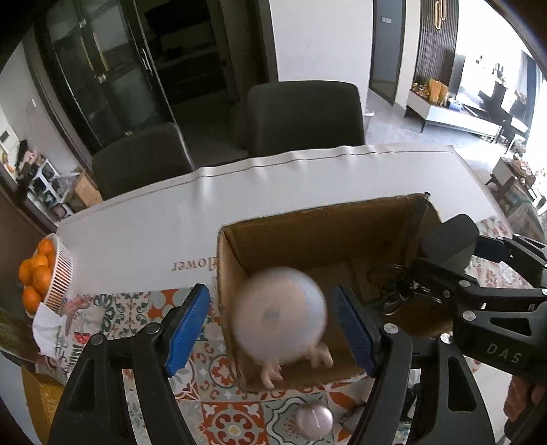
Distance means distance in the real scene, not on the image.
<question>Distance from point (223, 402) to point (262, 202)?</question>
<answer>37.1 cm</answer>
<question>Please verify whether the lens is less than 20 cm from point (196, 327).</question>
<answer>yes</answer>
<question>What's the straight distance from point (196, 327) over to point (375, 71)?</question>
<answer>396.6 cm</answer>
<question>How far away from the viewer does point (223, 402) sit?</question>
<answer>23.1 cm</answer>
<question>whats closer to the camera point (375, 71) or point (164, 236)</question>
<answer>point (164, 236)</answer>
